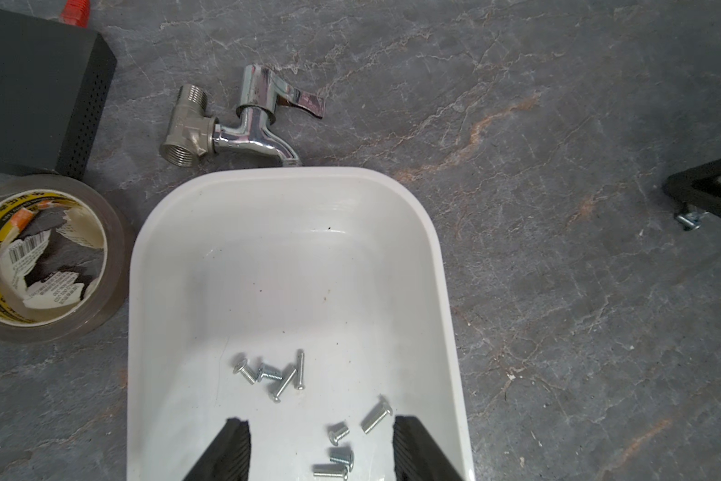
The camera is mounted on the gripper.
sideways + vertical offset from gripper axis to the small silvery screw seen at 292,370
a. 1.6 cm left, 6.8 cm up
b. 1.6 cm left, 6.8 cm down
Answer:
b. 1.6 cm left, 6.8 cm down
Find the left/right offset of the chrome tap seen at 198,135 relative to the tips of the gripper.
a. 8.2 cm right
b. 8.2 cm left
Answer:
b. 8.2 cm left
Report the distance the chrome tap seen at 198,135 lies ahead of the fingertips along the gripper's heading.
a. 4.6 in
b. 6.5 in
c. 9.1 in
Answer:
b. 6.5 in
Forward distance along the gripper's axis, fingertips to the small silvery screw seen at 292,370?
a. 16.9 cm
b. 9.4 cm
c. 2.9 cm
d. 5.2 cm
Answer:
b. 9.4 cm
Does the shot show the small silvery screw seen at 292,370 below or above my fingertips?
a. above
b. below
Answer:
a. above
